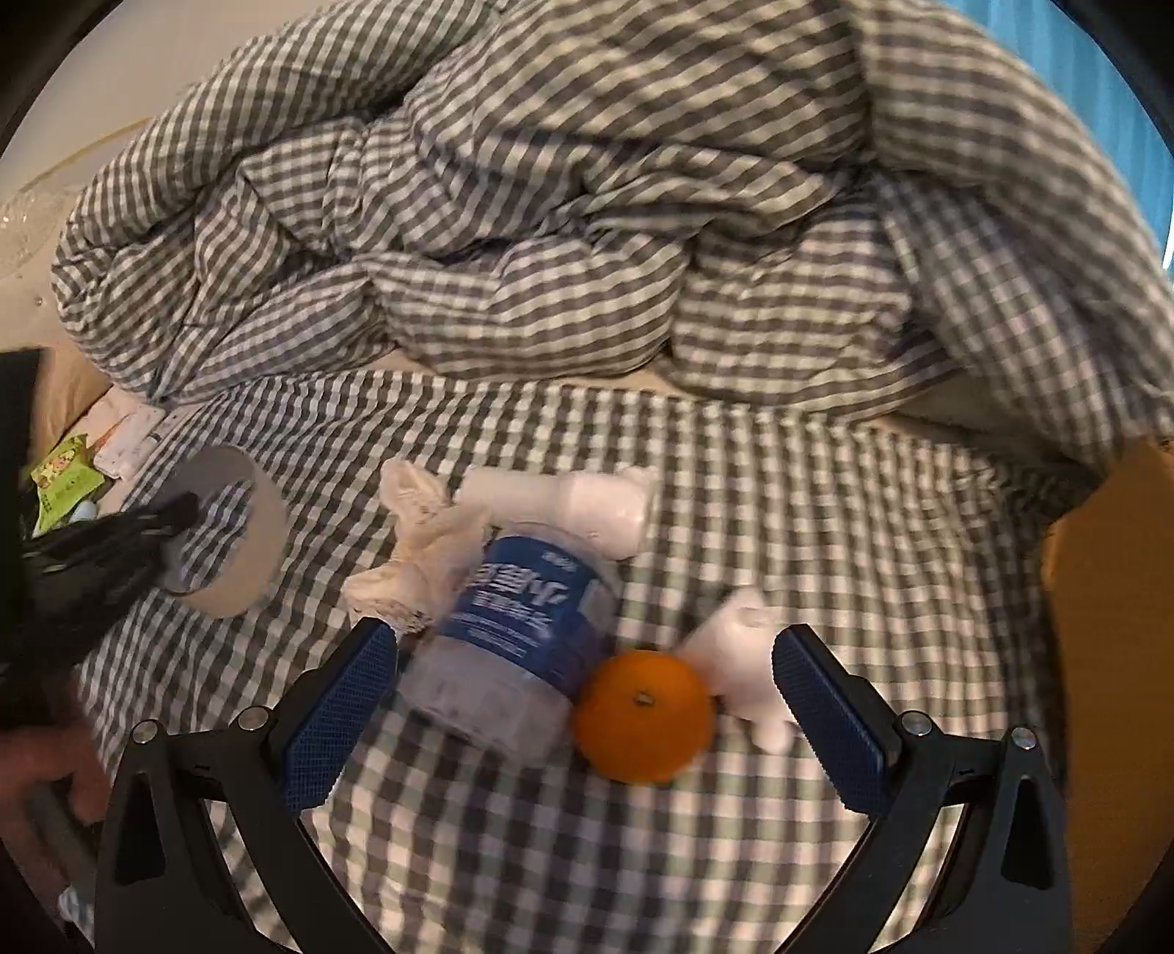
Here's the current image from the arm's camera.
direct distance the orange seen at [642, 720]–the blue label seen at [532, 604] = 59 millimetres
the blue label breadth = 56 millimetres
